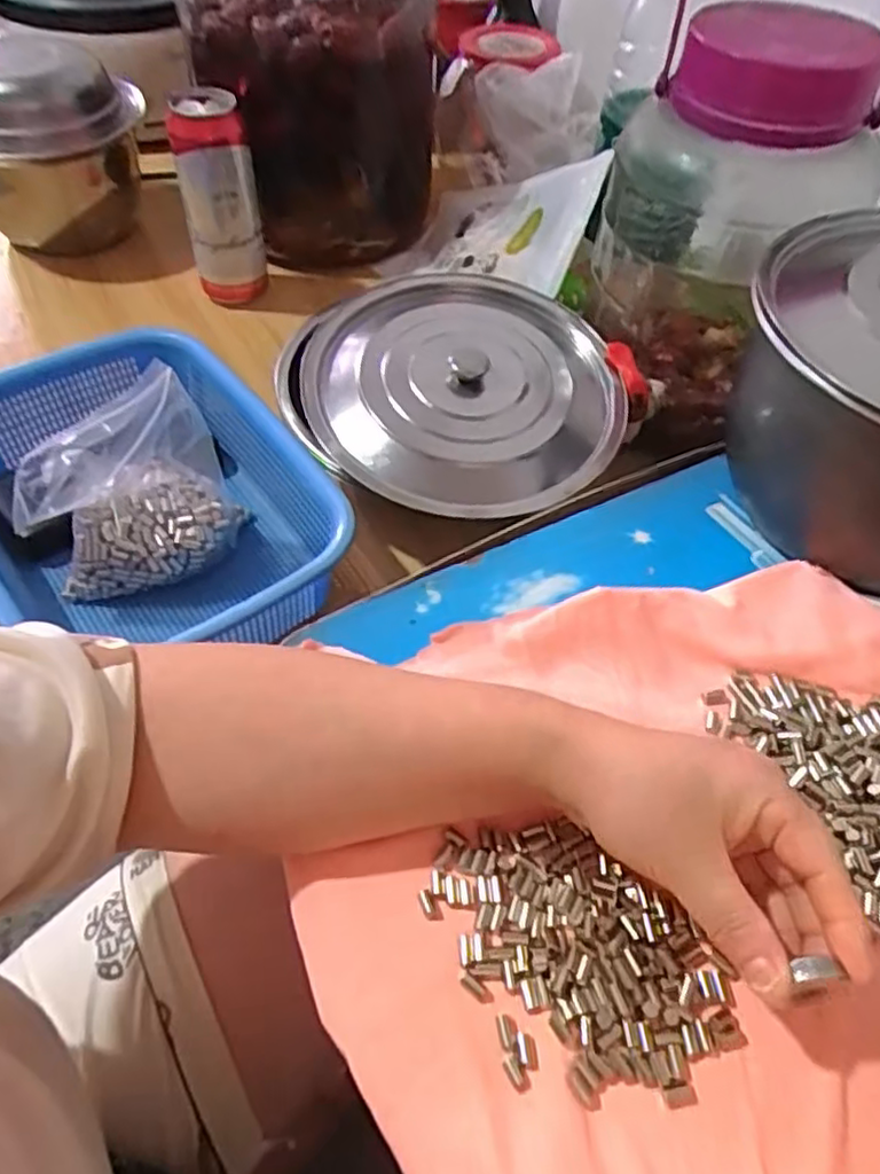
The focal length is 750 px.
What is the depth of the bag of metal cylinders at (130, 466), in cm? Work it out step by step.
Edge pixels: (15, 533), (196, 403)
Real size ≈ 13.8 cm
Apparent size = √((196 - 15)² + (533 - 403)²) = 223 px
Distance from the camera = focal length × real size / apparent size = 750 × 13.8 / 223 = 46.4 cm
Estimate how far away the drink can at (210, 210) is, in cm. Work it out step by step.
Edge pixels: (195, 88), (242, 306)
Real size ≈ 19.7 cm
Apparent size = √((242 - 195)² + (306 - 88)²) = 223 px
Distance from the camera = focal length × real size / apparent size = 750 × 19.7 / 223 = 66.3 cm
